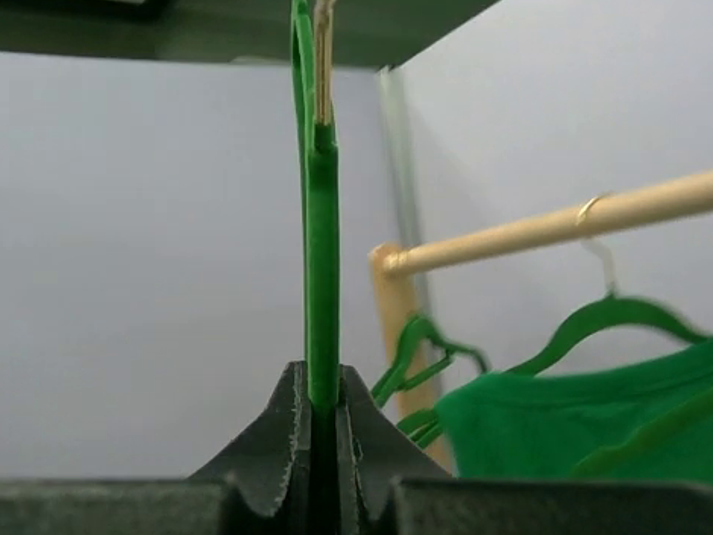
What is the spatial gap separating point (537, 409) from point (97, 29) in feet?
5.513

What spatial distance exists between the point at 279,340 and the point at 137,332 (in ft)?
0.718

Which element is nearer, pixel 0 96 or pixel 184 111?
pixel 0 96

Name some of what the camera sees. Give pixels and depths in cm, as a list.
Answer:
- green bar (320,235): 10.9 cm

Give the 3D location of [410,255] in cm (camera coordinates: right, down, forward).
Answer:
(6.0, -1.3, 68.2)

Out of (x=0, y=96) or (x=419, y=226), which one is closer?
(x=0, y=96)

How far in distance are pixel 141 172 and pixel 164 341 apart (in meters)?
0.232

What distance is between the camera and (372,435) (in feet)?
0.315

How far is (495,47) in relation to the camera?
844mm

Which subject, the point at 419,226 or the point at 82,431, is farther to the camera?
the point at 419,226

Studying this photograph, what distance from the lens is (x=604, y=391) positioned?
454 millimetres

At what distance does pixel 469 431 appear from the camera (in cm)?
44.4

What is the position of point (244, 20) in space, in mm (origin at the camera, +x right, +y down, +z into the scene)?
(-354, -779, 1900)

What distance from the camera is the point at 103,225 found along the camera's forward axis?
2.491 feet

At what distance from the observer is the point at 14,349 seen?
691mm

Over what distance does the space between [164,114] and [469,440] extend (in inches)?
24.04

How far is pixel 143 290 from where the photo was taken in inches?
31.04

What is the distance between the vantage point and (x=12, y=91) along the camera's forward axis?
2.306 ft
